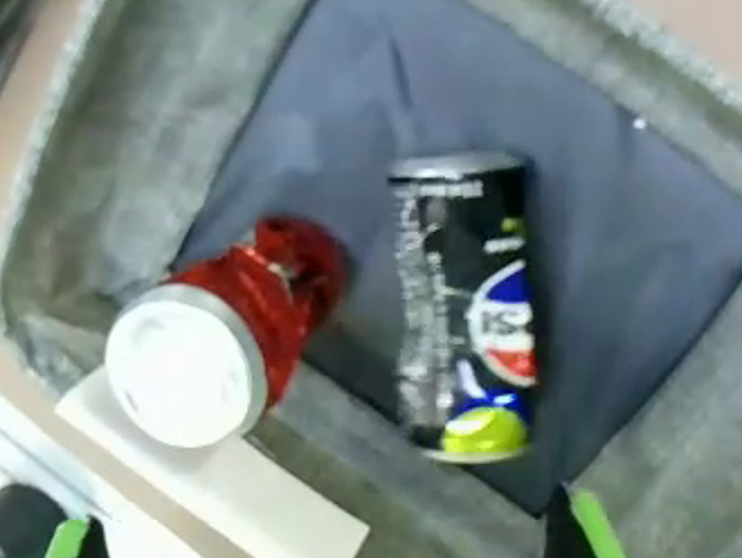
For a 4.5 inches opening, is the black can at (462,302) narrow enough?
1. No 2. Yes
2
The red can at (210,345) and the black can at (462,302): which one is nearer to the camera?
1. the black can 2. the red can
2
